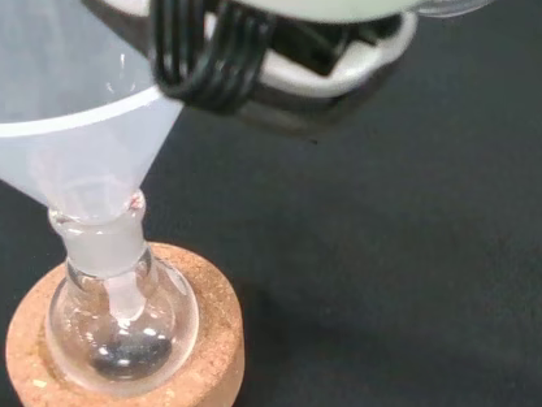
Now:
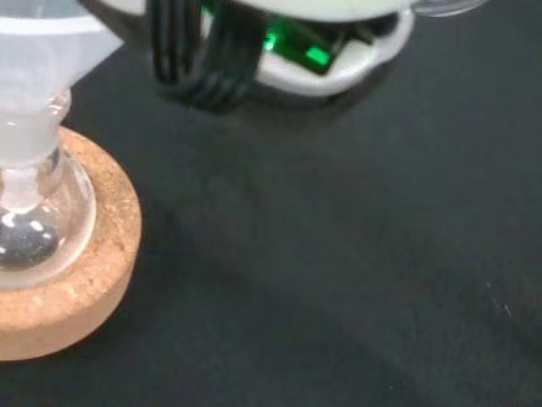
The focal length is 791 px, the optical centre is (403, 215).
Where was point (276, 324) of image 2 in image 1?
[387, 359]
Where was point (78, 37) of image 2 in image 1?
[133, 117]
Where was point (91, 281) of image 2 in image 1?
[211, 362]
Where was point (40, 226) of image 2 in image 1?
[153, 331]
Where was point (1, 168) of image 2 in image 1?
[103, 279]
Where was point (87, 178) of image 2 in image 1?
[181, 275]
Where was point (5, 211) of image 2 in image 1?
[118, 322]
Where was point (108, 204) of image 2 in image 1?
[205, 293]
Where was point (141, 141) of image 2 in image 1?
[215, 238]
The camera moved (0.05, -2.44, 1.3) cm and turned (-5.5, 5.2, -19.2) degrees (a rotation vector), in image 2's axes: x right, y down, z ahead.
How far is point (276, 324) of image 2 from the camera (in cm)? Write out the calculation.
In image 1: (387, 359)
Lens distortion: small
Corrected for the turn = (387, 359) rotated by (5.5, -5.2, 19.2) degrees = (283, 259)
Parallax in y = 259 − 324 = -65 px
Pixels from centre = 259 − 215 = 44 px
Depth = (focal length × move down − pixels from centre × move ahead) / parallax = (791 × (-2.44) − 44 × 1.3) / (-65) = (-1930.04 − 57.2) / (-65) = -1987.24 / (-65) = 30.6 cm
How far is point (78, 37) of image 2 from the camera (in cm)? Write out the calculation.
In image 1: (133, 117)
Lens distortion: small
Corrected for the turn = (133, 117) rotated by (5.5, -5.2, 19.2) degrees = (108, -66)
Parallax in y = -66 − 37 = -103 px
Pixels from centre = -66 − 215 = -281 px
Depth = (focal length × move down − pixels from centre × move ahead) / parallax = (791 × (-2.44) − (-281) × 1.3) / (-103) = (-1930.04 − (-365.3)) / (-103) = -1564.74 / (-103) = 15.2 cm
